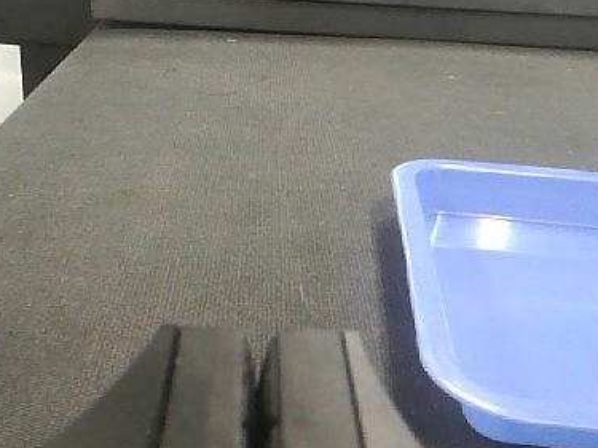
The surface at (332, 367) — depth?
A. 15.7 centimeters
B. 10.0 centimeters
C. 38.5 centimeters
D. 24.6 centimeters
B
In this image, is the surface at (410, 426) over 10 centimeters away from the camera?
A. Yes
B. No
A
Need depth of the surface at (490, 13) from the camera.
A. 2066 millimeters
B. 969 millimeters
B
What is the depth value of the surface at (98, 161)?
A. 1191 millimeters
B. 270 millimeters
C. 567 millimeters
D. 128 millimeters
C
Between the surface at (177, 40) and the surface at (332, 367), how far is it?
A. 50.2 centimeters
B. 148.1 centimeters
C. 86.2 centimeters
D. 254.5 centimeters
C
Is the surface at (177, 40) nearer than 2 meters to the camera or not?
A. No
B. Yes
B
